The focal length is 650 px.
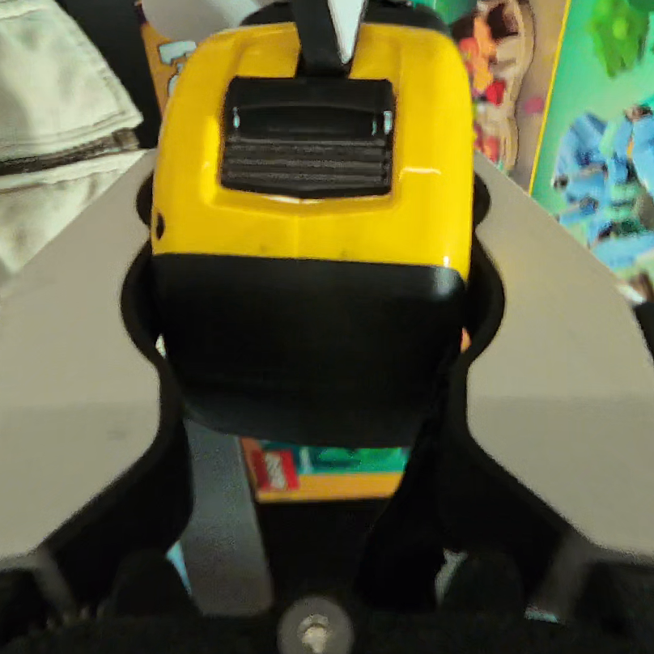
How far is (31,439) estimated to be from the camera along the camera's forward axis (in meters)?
0.074

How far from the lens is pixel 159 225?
0.096 metres

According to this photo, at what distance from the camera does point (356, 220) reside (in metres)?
0.089

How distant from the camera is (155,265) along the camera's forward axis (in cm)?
9.6

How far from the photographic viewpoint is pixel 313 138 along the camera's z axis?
0.296ft

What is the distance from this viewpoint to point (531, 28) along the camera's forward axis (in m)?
0.270

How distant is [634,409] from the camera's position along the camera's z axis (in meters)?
0.078

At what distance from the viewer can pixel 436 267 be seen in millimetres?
90

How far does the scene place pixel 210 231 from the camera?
9.2 centimetres
